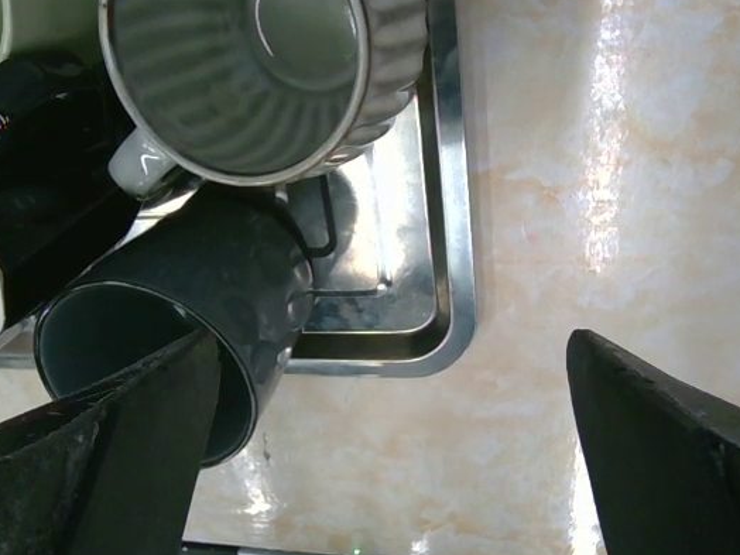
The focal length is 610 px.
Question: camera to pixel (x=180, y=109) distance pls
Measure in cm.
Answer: 22.3

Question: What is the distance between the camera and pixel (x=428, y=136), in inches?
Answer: 10.1

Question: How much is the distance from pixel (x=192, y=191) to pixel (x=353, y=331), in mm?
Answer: 105

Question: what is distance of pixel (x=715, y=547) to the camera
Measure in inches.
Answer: 3.1

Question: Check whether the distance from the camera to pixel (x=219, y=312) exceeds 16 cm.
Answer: yes

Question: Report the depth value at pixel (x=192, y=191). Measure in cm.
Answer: 29.6

